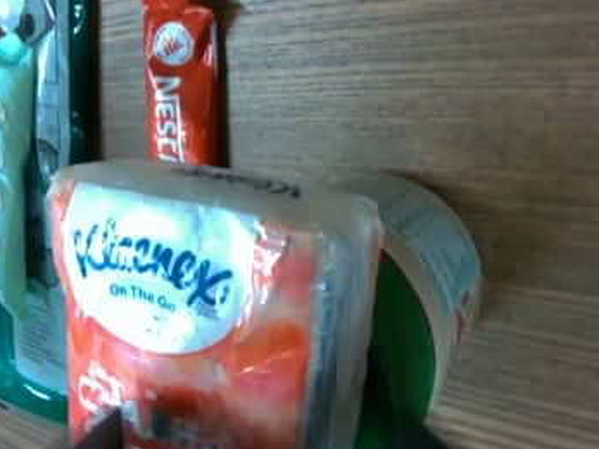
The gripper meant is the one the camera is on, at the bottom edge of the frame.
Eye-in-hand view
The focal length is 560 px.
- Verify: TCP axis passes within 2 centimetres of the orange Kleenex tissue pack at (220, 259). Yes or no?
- No
